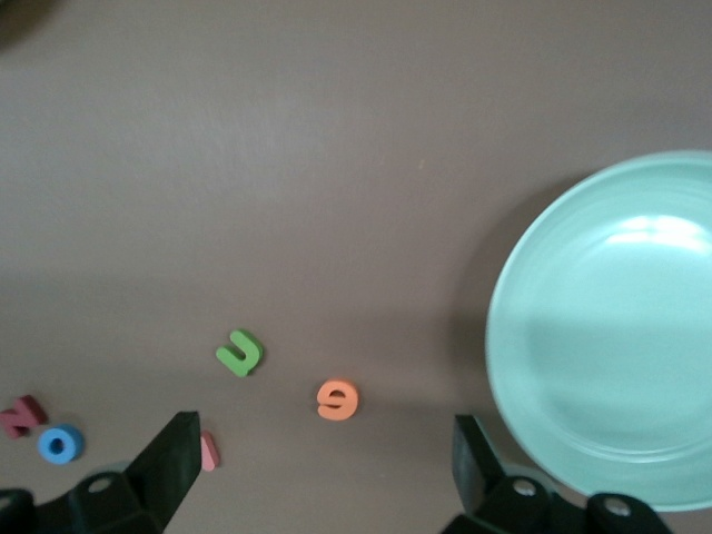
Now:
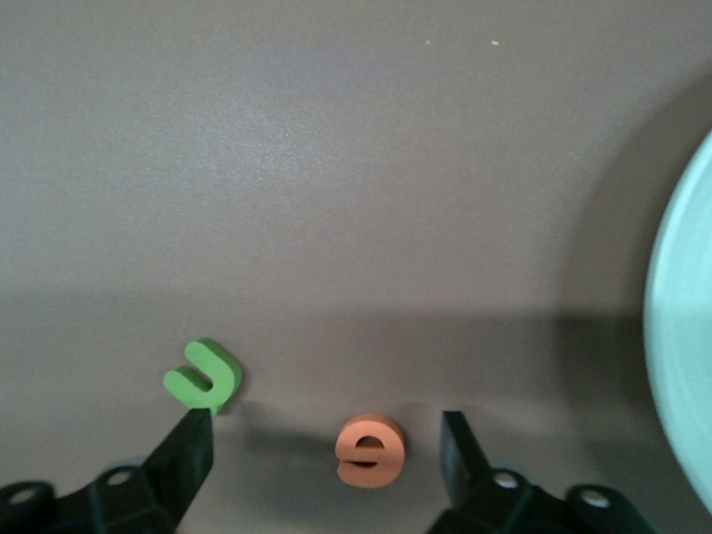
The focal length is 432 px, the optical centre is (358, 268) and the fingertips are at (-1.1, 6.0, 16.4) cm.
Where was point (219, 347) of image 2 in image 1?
[250, 334]
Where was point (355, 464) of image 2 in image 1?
[328, 406]
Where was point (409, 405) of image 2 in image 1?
[361, 373]
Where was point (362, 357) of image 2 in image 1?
[335, 343]
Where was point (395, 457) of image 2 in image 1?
[352, 403]
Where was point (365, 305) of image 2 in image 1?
[338, 311]
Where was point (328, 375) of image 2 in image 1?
[315, 353]
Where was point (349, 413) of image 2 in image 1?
[326, 376]
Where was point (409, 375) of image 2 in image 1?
[362, 355]
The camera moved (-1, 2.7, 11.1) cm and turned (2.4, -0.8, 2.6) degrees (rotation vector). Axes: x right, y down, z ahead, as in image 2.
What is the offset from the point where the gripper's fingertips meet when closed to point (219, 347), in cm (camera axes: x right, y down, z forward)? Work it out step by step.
Same point in image 1: (250, 334)
Lens distortion: small
With the camera's turn undone = (250, 334) rotated by (-2.4, 0.8, -2.6) degrees = (259, 357)
Shift in x = 259 − 219 = 40 px
Pixels from centre = 259 − 358 = -99 px
Depth = (focal length × move right − pixels from centre × move ahead) / shift = (432 × (-1) − (-99) × 11.1) / 40 = (-432 − (-1098.9)) / 40 = 666.9 / 40 = 16.7 cm
Right of the camera = (x − centre x) × depth / focal length = (219 − 358) × 16.7 / 432 = -5.4 cm
Down from the camera = (y − centre y) × depth / focal length = (347 − 268) × 16.7 / 432 = 3.1 cm
From the fingertips = (right, down, depth) − fingertips = (-5.4, 3.1, 16.7) − (-1.1, 6.0, 16.4) = (-4.3, -2.9, 0.3) cm
If I closed now, would that point be between the fingertips? no
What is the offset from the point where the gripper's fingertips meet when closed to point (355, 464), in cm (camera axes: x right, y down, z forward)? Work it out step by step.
Same point in image 1: (328, 406)
Lens distortion: small
With the camera's turn undone = (328, 406) rotated by (-2.4, 0.8, -2.6) degrees = (340, 427)
Shift in y = 427 − 464 = -37 px
Pixels from centre = 427 − 268 = 159 px
Depth = (focal length × move down − pixels from centre × move ahead) / shift = (432 × 2.7 − 159 × 11.1) / (-37) = (1166.4 − 1764.9) / (-37) = -598.5 / (-37) = 16.2 cm
Right of the camera = (x − centre x) × depth / focal length = (355 − 358) × 16.2 / 432 = -0.1 cm
Down from the camera = (y − centre y) × depth / focal length = (464 − 268) × 16.2 / 432 = 7.3 cm
From the fingertips = (right, down, depth) − fingertips = (-0.1, 7.3, 16.2) − (-1.1, 6.0, 16.4) = (1.0, 1.3, -0.2) cm
If I closed now, would that point be between the fingertips? maybe
